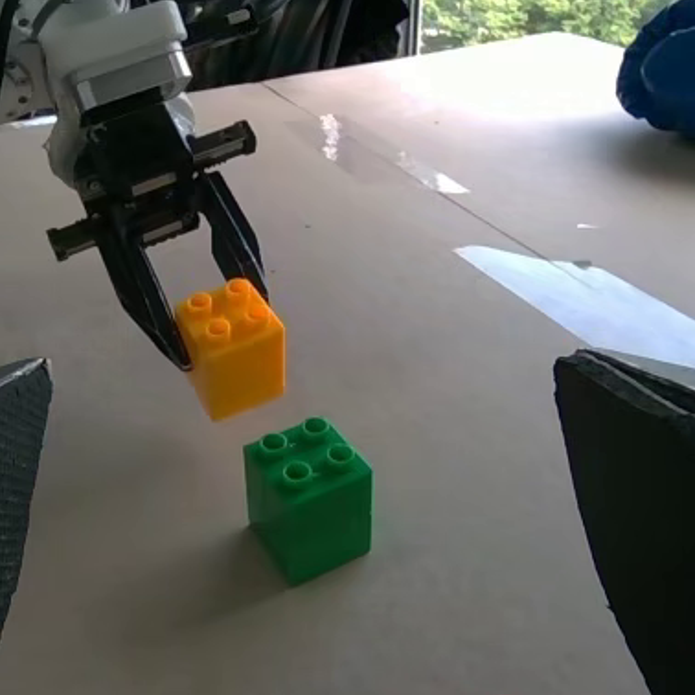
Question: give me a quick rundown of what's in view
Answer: A robot arm with a black two-finger gripper is holding a block above a light-coloured tabletop, with another block standing on the table nearby. Dark gripper fingers show at the left and right edges of the frame. There's a bright reflective patch on the table, a blue object at the upper right, and greenery beyond the far edge.

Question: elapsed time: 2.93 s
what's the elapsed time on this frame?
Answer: The elapsed time is 2.93 s.

Question: Quick check: width of the yellow cube @ (232, 346)?
Answer: 3.5 centimeters

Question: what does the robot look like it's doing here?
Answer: It looks like a block-handling task, possibly stacking one toy block on another.

